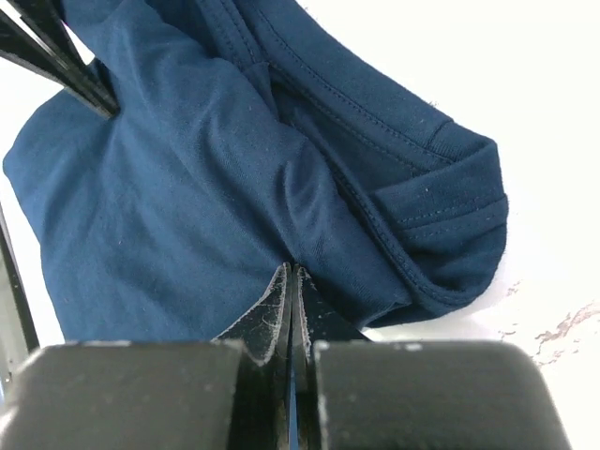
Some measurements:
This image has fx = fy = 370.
1. Could you tell me how far apart pixel x=131, y=352 and pixel x=466, y=145 really are?
109 millimetres.
2. Give me the range from the camera to pixel x=90, y=142.
215 millimetres.
3. how far away is pixel x=47, y=232 from the camera in this shot
218 millimetres.
